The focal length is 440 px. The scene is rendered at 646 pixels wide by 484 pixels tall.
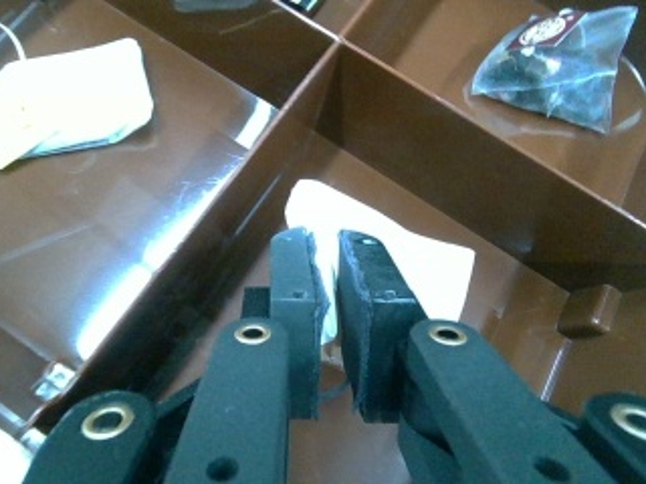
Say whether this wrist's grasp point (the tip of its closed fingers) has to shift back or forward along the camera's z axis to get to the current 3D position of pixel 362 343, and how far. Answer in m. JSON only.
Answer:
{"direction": "back", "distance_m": 0.035}

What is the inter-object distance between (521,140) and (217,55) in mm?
129

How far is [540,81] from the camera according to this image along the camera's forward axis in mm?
181

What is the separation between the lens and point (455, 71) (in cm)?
19.4

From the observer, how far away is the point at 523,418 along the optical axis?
5.6 centimetres

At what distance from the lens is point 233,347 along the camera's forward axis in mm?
66

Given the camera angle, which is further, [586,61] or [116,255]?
[586,61]

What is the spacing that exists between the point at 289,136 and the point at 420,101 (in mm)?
42

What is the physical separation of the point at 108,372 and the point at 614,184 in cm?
20.3

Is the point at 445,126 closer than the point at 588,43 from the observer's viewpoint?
Yes

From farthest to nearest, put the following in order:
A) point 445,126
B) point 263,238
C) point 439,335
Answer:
point 263,238, point 445,126, point 439,335

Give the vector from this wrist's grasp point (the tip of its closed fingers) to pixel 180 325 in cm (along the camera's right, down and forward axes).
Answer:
(-4.7, 2.0, 2.8)

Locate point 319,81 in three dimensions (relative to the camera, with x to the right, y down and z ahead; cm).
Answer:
(-0.1, -4.9, 13.5)

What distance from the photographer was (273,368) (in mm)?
62

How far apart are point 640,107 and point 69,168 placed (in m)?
0.24

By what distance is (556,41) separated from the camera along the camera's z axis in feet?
0.56

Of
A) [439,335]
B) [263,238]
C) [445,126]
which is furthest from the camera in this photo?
[263,238]

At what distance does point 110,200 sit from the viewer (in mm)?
150

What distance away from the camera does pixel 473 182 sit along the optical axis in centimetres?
15.1

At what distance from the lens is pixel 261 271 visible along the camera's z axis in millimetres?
154

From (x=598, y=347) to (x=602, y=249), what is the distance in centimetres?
3.4

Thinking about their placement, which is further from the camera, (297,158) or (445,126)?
(297,158)

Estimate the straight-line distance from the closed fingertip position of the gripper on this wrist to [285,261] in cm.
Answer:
2.7

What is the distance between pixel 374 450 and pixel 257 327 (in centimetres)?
9.6

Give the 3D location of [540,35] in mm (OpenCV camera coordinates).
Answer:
(81, -78, 171)

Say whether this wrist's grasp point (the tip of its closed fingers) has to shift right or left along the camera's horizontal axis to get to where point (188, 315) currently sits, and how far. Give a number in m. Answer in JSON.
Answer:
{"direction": "left", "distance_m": 0.045}

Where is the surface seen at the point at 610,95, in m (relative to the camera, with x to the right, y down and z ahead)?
(0.113, -0.058, 0.183)
